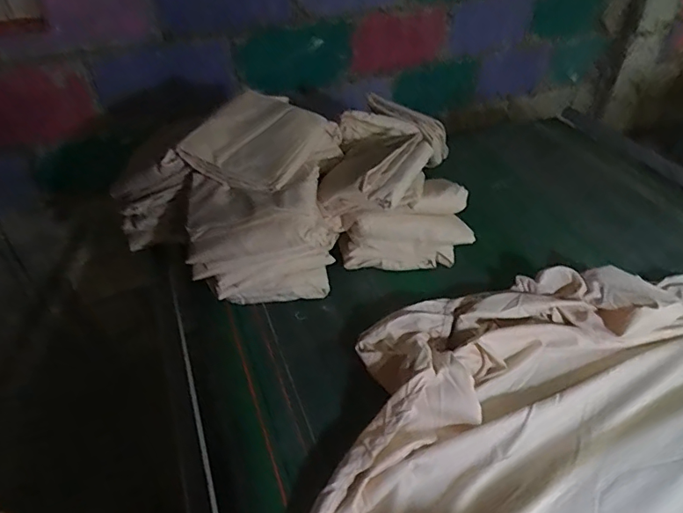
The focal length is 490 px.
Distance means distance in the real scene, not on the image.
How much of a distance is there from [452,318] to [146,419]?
156.6cm

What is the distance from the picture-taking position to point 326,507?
23.47 inches

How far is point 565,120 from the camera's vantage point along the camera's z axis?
5.354ft

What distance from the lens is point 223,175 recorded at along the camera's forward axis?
893 mm

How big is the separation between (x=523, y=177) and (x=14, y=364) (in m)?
1.740

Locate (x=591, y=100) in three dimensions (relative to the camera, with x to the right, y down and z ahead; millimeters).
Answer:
(1225, -764, 2404)

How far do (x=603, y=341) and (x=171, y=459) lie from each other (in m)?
1.812

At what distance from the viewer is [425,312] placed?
826mm

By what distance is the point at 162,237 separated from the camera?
954 millimetres

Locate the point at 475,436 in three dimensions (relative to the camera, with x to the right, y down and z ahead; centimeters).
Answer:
(18.2, 24.3, 66.7)

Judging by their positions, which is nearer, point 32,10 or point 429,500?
point 429,500

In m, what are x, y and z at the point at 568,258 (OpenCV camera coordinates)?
(0.466, 0.003, 1.009)

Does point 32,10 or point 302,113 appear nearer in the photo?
point 302,113

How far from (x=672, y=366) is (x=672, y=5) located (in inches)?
87.28

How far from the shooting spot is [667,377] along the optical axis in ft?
2.517

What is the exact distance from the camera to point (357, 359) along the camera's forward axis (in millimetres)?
785

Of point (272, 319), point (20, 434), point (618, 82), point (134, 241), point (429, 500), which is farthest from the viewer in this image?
point (618, 82)

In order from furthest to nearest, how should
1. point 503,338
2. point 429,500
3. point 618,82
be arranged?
1. point 618,82
2. point 503,338
3. point 429,500

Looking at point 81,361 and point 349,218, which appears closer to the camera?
point 349,218

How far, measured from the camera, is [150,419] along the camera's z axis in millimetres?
1951

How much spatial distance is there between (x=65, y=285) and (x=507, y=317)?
1.313m

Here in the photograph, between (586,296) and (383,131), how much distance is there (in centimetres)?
54.0

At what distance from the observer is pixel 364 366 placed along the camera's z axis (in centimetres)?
76.7
